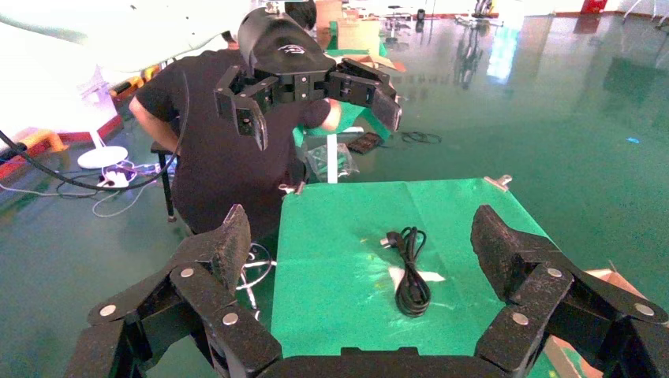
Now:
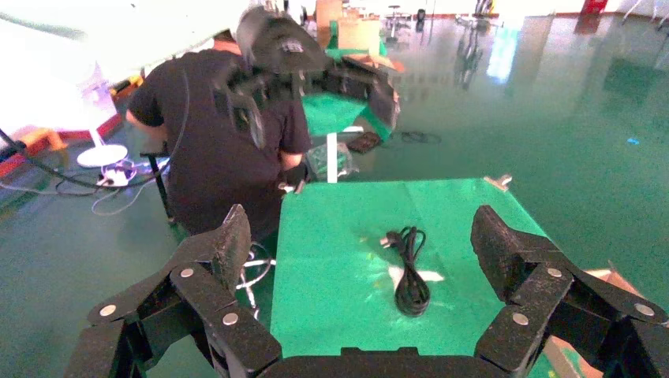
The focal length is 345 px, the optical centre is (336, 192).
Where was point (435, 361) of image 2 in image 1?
on the gripper
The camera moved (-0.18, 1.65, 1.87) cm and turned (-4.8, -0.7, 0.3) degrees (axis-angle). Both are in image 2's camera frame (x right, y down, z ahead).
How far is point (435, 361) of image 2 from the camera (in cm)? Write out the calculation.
In image 1: it moves with the camera, so can't triangulate
Estimated depth ≈ 6.8 cm
